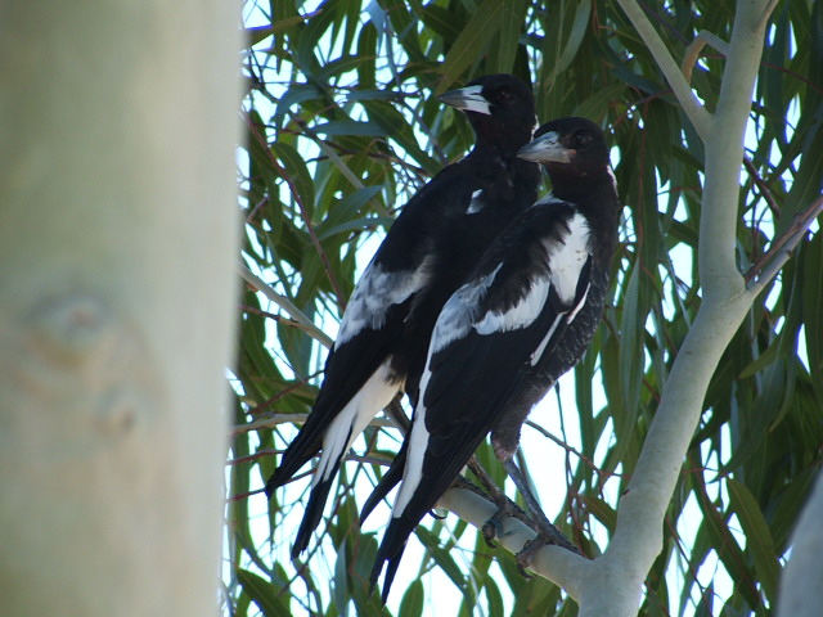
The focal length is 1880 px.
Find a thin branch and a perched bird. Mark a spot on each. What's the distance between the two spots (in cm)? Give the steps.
Thin branch: at (300, 206), depth ≈ 141.1 cm
Perched bird: at (508, 327), depth ≈ 146.8 cm
Gap in the image plane ≈ 18.4 cm
Depth gap = 146.8 - 141.1 = 5.7 cm
Distance = sqrt(gap in the image plane^2 + depth gap^2) = sqrt(18.4^2 + 5.7^2) = 19.3 cm
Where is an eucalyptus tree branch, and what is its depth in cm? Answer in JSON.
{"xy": [517, 537], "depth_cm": 134.2}
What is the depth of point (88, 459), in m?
0.676
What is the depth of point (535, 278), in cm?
149.5
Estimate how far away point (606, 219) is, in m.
1.567
